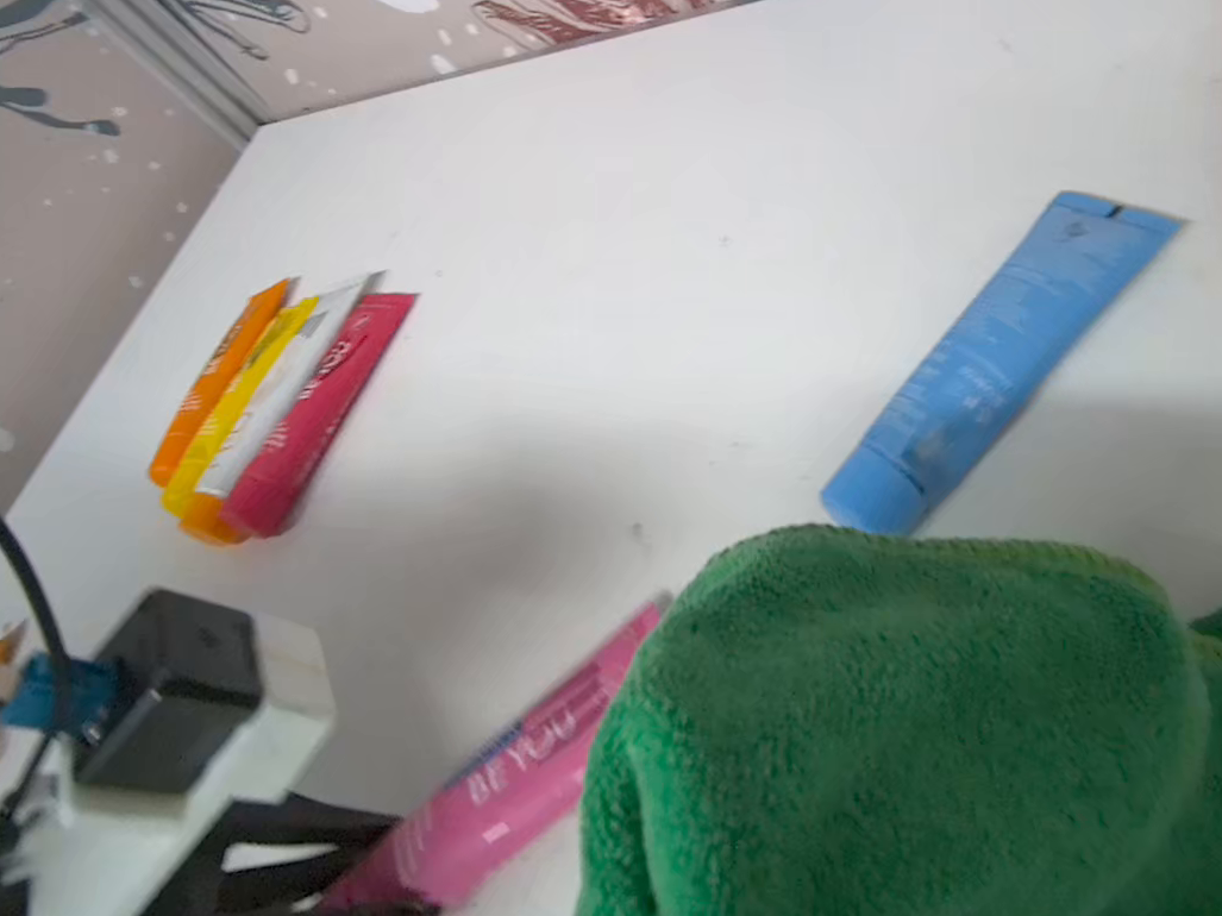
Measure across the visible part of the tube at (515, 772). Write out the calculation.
Actual size ≈ 3.3 cm
Opposite edges: (489, 744), (559, 821)
Size in the image = √((559 - 489)² + (821 - 744)²) = 104 px
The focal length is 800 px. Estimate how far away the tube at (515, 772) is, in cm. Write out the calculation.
Depth = focal length · actual size / size in the image = 800 · 3.3 / 104 = 25.4 cm
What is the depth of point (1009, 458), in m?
0.266
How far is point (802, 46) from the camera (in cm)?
43.2
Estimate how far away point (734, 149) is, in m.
0.414
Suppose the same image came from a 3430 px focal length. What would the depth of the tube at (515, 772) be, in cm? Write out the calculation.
Depth = focal length · actual size / size in the image = 3430 · 3.3 / 104 = 108.8 cm
